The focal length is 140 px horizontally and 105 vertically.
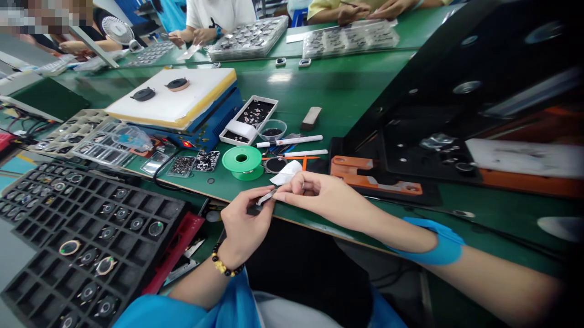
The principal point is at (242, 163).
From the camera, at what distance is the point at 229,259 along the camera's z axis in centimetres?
22.5

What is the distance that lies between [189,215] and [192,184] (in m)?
0.258

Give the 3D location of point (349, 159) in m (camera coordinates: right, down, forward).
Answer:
(0.192, -0.009, 0.255)

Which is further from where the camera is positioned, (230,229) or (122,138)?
(122,138)

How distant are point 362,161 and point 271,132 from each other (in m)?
0.192

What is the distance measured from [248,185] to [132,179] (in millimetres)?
620

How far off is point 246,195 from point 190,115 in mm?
203

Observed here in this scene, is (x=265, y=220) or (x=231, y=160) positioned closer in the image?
(x=265, y=220)

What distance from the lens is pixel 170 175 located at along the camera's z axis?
1.146 ft

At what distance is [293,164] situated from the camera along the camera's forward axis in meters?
0.279

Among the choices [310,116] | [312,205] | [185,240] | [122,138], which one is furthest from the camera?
[185,240]

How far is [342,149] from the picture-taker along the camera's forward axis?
28.3cm

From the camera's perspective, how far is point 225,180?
315mm

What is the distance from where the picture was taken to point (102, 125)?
50.5 centimetres

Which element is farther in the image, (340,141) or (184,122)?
(340,141)

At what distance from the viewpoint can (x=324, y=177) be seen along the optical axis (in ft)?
0.637

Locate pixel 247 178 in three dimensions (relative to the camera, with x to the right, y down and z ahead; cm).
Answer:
(1.1, 4.3, 30.6)

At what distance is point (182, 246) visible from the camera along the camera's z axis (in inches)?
17.72

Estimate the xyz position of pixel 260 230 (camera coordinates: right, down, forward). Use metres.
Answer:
(0.028, 0.135, 0.216)

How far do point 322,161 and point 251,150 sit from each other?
14.7 cm

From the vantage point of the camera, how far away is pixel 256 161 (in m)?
0.251

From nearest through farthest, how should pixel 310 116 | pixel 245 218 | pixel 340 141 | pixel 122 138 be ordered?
pixel 245 218
pixel 340 141
pixel 310 116
pixel 122 138

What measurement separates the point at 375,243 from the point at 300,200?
0.480 ft
